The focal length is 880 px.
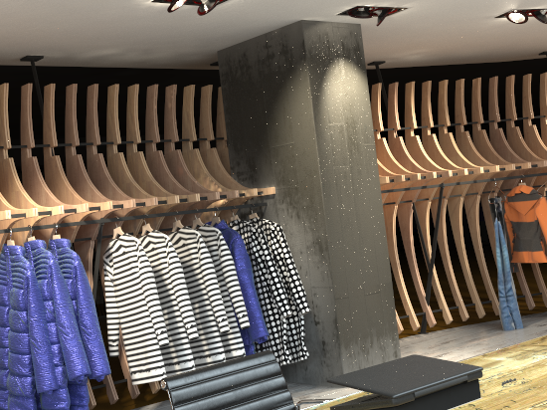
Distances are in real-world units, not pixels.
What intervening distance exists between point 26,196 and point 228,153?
80.1 inches

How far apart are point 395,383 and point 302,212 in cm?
445

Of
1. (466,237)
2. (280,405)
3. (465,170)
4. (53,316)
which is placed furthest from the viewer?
(466,237)

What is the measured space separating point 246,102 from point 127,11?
1.69m

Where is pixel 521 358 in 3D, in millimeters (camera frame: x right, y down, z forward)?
(840, 519, 3004)

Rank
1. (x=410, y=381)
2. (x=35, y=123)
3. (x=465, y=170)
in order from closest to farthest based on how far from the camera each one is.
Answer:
(x=410, y=381), (x=465, y=170), (x=35, y=123)

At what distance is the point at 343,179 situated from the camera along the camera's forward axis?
677 centimetres

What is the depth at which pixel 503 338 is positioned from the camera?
792 cm

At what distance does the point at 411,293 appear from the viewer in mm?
12839

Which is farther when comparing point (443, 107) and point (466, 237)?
point (466, 237)

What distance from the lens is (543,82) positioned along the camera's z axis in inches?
369

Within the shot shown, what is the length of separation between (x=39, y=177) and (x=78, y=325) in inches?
51.9

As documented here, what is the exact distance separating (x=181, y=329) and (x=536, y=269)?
4.57 metres

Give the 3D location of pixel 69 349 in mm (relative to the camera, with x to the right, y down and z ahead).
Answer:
(-1262, 892, 5506)

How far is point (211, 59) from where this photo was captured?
783 centimetres

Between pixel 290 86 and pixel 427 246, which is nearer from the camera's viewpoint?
pixel 290 86

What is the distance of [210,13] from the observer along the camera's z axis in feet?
20.0

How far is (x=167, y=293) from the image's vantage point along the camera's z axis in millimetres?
6219

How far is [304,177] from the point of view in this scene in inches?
266

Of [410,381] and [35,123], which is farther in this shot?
[35,123]

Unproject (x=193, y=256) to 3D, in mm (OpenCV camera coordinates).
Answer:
(-576, 367, 6382)

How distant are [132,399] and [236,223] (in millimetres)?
1690

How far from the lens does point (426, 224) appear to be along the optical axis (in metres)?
8.88
